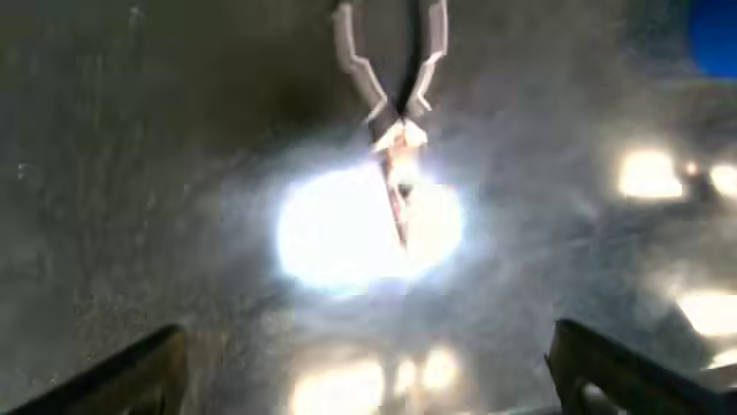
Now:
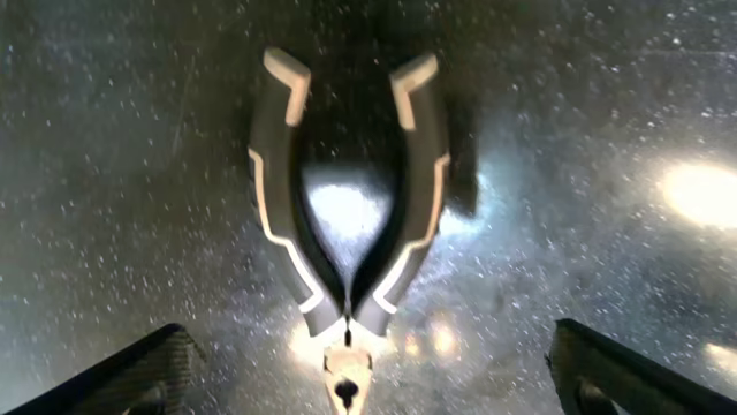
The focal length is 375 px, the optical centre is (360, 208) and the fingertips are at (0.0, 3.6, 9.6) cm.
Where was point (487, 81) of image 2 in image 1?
out of view
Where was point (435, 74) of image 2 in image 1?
out of view
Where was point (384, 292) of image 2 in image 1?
[423, 92]
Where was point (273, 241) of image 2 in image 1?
[356, 61]
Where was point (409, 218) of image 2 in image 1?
[430, 36]
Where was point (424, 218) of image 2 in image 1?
[439, 30]
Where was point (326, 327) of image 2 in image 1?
[388, 128]
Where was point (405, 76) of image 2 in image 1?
out of view
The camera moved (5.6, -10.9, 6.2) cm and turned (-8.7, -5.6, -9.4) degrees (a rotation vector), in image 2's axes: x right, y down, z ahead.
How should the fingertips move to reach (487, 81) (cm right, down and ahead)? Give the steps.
Same point in image 1: out of view, so can't triangulate
Depth by eye ~ 10.8 cm
Right of the camera = (x - centre x) * depth / focal length = (487 - 360) * 10.8 / 375 = 3.7 cm
Down from the camera = (y - centre y) * depth / focal length = (81 - 208) * 10.8 / 375 = -3.7 cm
Offset = (right, down, depth) - fingertips = (3.7, -3.7, 10.8) - (0.0, 3.6, 9.6) = (3.7, -7.3, 1.2) cm
Between the fingers? no
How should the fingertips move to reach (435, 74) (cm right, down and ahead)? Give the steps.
Same point in image 1: out of view, so can't triangulate
Depth by eye ~ 9.4 cm
Right of the camera = (x - centre x) * depth / focal length = (435 - 360) * 9.4 / 375 = 1.9 cm
Down from the camera = (y - centre y) * depth / focal length = (74 - 208) * 9.4 / 375 = -3.4 cm
Offset = (right, down, depth) - fingertips = (1.9, -3.4, 9.4) - (0.0, 3.6, 9.6) = (1.9, -7.0, -0.2) cm
Between the fingers? no
